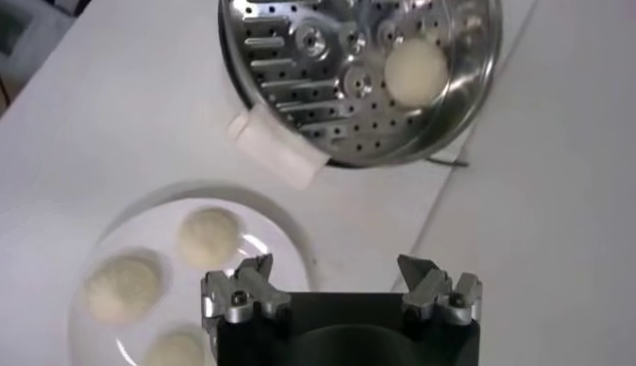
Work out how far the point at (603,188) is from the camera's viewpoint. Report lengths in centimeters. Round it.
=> 70 cm
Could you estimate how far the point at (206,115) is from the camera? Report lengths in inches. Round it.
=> 19 in
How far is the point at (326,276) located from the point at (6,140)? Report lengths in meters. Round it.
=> 0.45 m
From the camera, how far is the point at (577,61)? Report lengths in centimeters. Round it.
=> 68 cm
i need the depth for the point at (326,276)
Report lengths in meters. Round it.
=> 0.52 m
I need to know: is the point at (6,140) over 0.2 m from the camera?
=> yes
